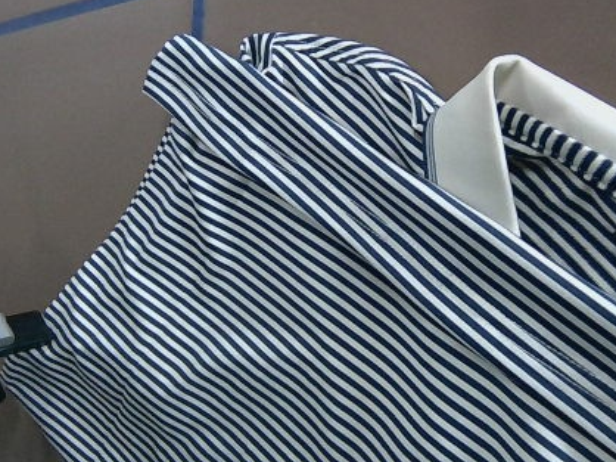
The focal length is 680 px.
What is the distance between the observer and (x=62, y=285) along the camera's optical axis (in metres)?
0.45

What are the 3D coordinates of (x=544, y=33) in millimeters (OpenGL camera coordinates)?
(100, 84, -286)

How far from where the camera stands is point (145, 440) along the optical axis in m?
0.37

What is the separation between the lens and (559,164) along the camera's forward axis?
27.1 cm

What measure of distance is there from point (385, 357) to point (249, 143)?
12.6 cm

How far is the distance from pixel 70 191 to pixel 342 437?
251 millimetres

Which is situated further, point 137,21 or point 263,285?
point 137,21

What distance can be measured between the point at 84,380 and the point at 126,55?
19.7 cm

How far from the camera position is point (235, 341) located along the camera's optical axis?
1.126 feet

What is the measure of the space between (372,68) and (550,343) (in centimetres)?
14.9

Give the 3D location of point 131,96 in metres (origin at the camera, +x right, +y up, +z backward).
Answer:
(-0.107, 0.082, -0.426)

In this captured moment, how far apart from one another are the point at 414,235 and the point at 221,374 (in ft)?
0.41

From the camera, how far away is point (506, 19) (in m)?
0.30

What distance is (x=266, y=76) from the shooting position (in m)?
0.34

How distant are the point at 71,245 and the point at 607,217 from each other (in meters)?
0.33

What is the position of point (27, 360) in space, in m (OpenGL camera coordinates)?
(-0.166, -0.077, -0.414)

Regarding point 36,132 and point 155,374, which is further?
point 36,132

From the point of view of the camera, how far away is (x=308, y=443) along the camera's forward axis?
0.32 meters

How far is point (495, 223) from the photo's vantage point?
0.897ft

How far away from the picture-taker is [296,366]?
0.32 meters

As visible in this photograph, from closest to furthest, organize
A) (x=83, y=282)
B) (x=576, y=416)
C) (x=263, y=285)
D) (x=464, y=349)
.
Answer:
(x=576, y=416), (x=464, y=349), (x=263, y=285), (x=83, y=282)

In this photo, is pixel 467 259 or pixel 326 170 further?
pixel 326 170

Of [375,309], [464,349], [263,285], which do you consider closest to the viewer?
[464,349]
